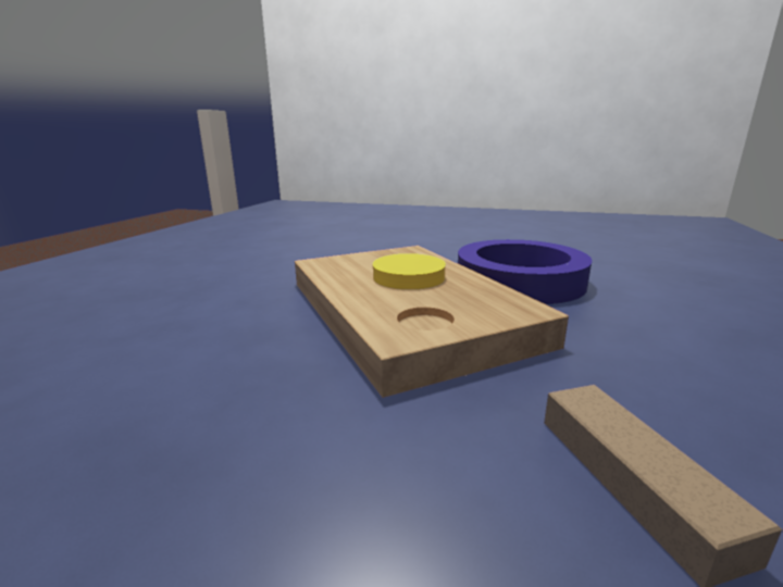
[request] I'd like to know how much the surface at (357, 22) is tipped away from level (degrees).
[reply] approximately 90 degrees
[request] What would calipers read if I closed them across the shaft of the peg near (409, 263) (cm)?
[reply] approximately 5.2 centimeters
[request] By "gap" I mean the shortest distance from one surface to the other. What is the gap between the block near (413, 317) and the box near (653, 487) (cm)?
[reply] approximately 4.8 centimeters
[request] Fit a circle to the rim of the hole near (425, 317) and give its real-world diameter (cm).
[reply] approximately 3.3 centimeters
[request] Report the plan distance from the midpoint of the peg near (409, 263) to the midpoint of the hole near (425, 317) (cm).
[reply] approximately 7.3 centimeters
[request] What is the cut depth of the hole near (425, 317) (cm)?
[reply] approximately 0.6 centimeters
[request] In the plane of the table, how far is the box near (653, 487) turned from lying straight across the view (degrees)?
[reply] approximately 75 degrees
